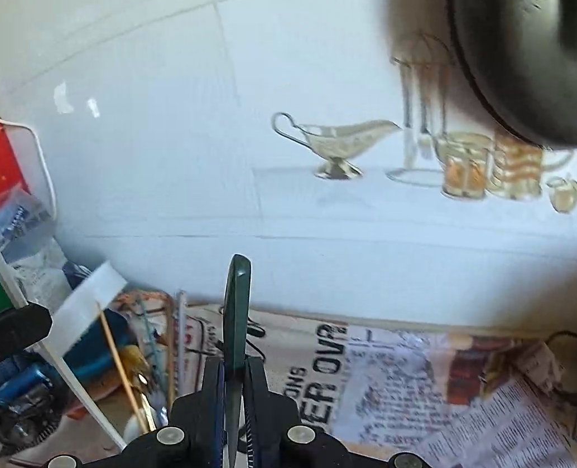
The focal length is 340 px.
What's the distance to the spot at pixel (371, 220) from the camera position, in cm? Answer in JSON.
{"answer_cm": 39.4}
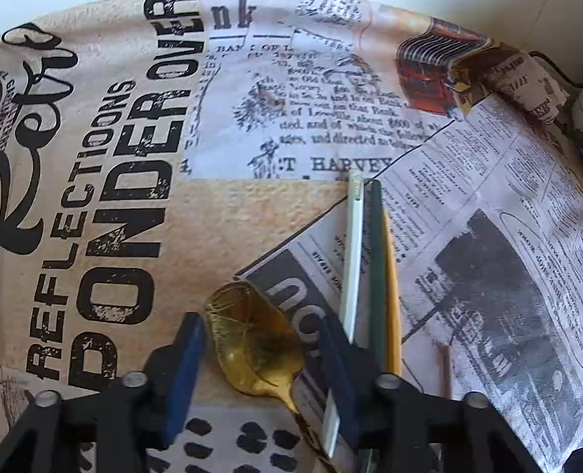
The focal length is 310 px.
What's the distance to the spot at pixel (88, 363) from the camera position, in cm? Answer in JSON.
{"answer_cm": 10.6}
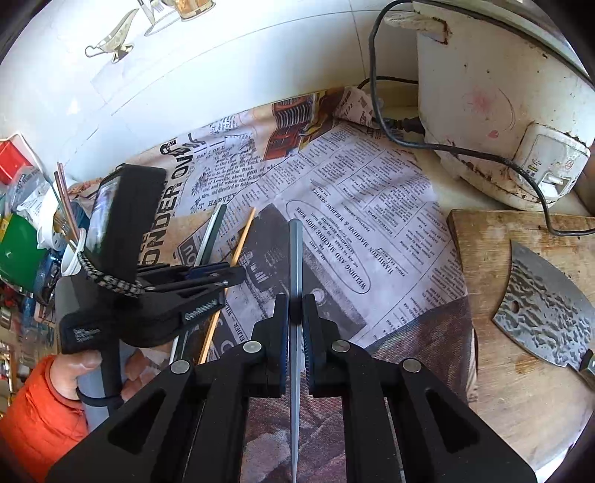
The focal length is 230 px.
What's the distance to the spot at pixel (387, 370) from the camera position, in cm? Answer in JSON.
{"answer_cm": 6.7}
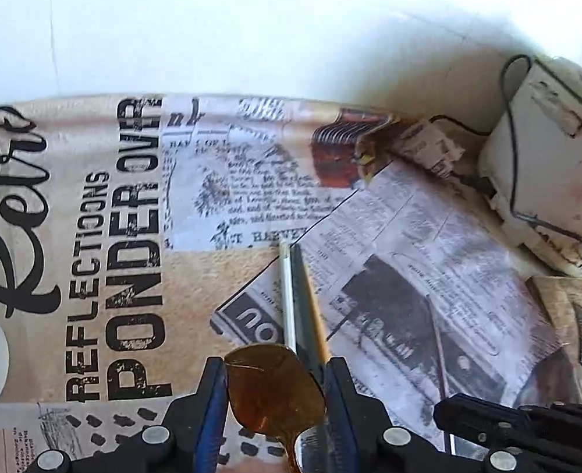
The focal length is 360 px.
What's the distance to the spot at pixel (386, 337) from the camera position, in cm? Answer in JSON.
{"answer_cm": 25.3}
